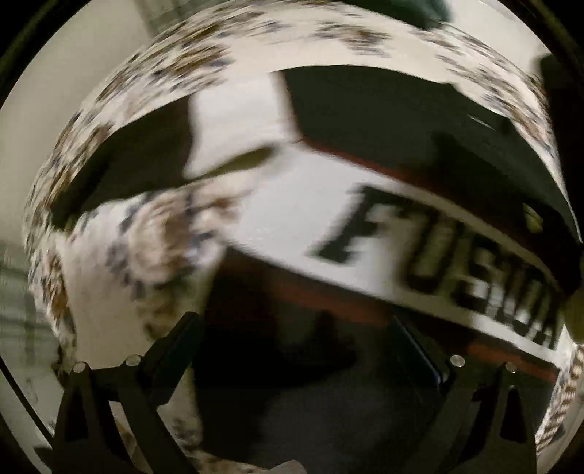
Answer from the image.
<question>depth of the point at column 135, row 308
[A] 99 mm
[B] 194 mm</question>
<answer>B</answer>
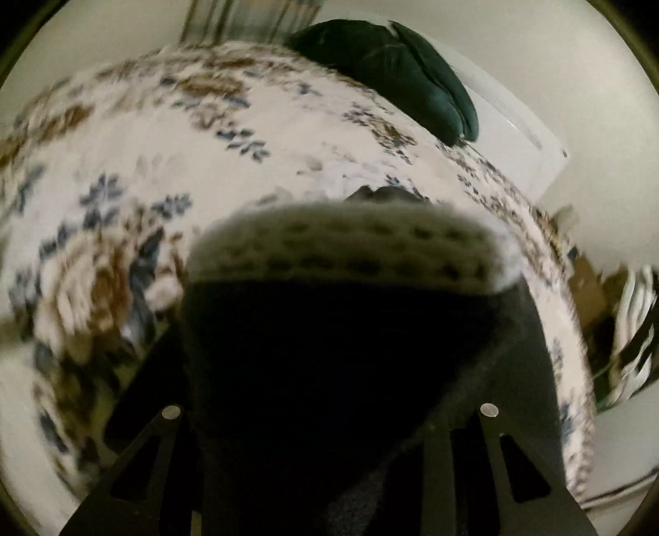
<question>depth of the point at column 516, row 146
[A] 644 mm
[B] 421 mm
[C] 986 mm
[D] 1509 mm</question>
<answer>C</answer>
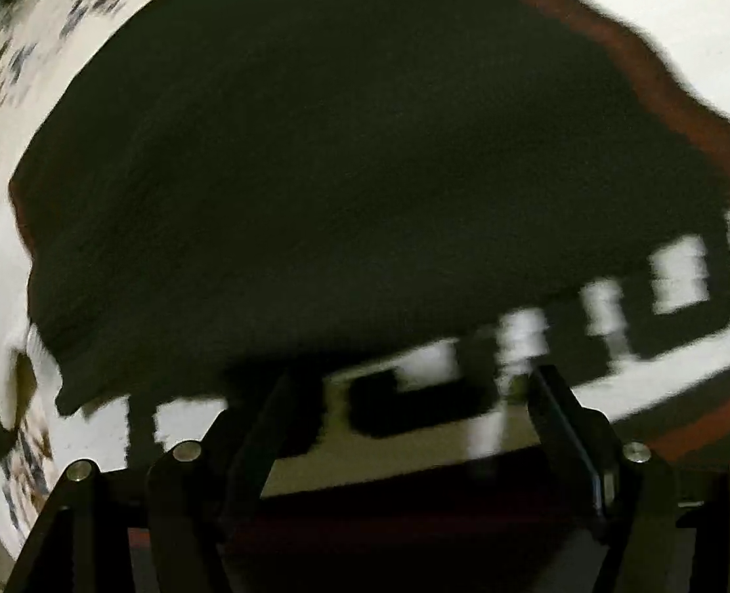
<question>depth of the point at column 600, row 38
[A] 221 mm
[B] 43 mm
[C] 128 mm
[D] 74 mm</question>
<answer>C</answer>
